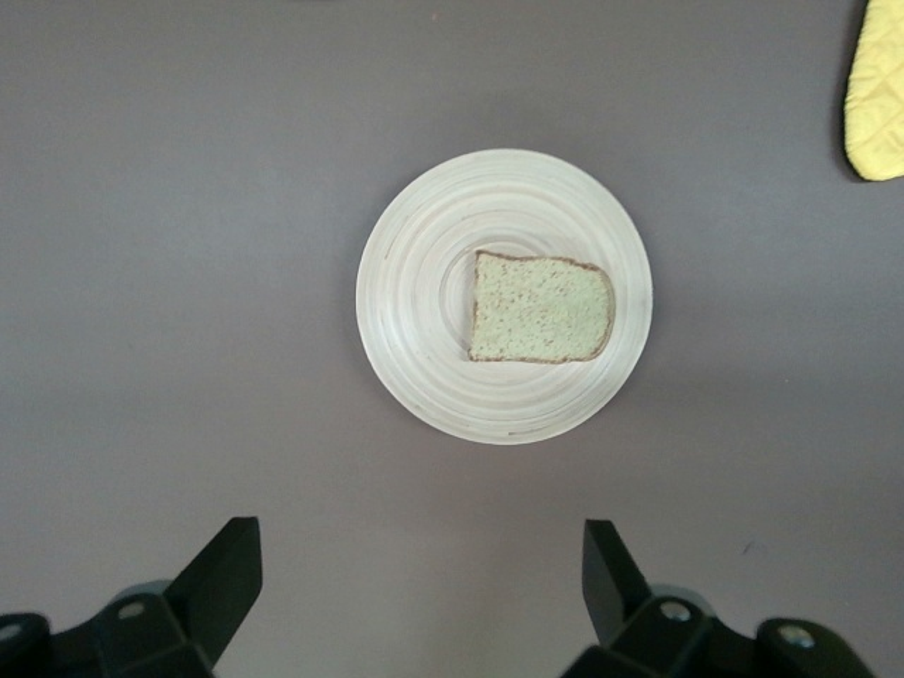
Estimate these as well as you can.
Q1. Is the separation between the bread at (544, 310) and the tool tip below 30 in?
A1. Yes

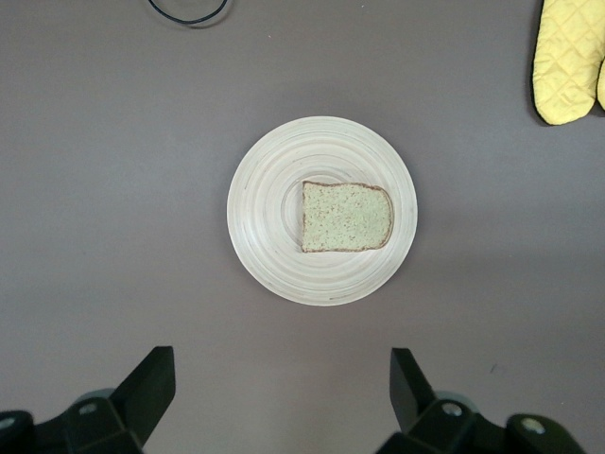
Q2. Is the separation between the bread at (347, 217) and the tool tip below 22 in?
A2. Yes

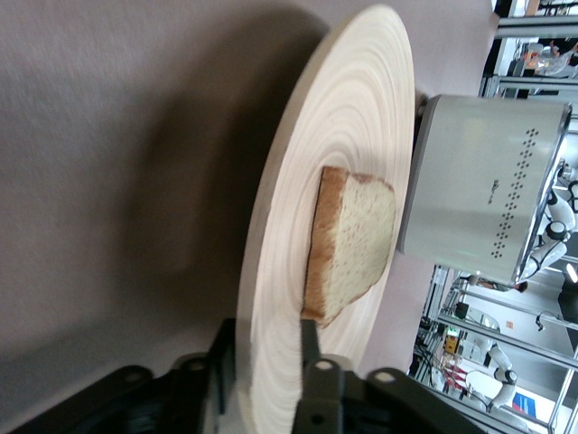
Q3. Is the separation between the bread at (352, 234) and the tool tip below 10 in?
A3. Yes

